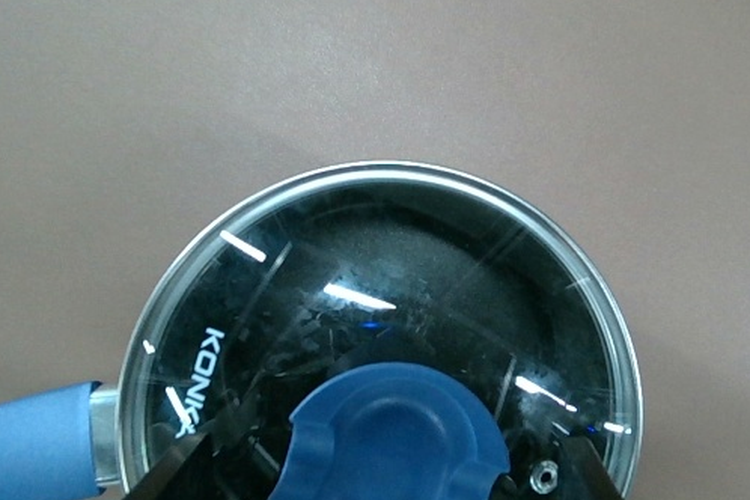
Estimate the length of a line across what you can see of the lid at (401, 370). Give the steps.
Actual size ≈ 17.5 cm
Endpoints: (123, 372), (636, 369)
Size in pixels = sqrt((636 - 123)^2 + (372 - 369)^2) = 513 px
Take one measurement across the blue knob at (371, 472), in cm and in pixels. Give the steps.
Actual size ≈ 5.8 cm
Endpoints: (282, 472), (505, 472)
Size in pixels = 505 - 282 = 223 px
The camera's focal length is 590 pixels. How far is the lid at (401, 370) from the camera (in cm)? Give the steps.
Depth = focal length * actual size / size in pixels = 590 * 17.5 / 513 = 20.1 cm
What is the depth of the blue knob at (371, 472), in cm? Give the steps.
Depth = focal length * actual size / size in pixels = 590 * 5.8 / 223 = 15.3 cm
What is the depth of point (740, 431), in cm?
29.1
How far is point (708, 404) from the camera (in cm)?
28.9
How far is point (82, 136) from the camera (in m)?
0.27
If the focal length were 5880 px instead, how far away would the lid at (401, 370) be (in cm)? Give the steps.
Depth = focal length * actual size / size in pixels = 5880 * 17.5 / 513 = 200.6 cm
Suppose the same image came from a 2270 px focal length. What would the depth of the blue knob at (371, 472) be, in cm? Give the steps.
Depth = focal length * actual size / size in pixels = 2270 * 5.8 / 223 = 59.0 cm
